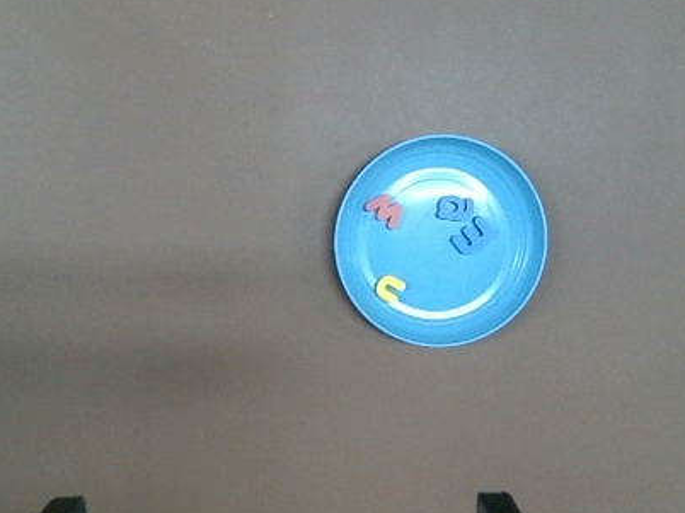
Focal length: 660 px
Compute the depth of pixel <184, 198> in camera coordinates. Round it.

Approximately 62 cm.

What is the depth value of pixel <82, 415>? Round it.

The depth is 64 cm.

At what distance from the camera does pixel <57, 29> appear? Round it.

60 cm, roughly.

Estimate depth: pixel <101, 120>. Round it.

Maybe 61 cm.

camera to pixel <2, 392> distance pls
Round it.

The camera is 64 cm from pixel <2, 392>.

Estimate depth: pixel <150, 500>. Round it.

Around 66 cm.

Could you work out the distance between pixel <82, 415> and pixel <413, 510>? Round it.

Looks like 34 cm.

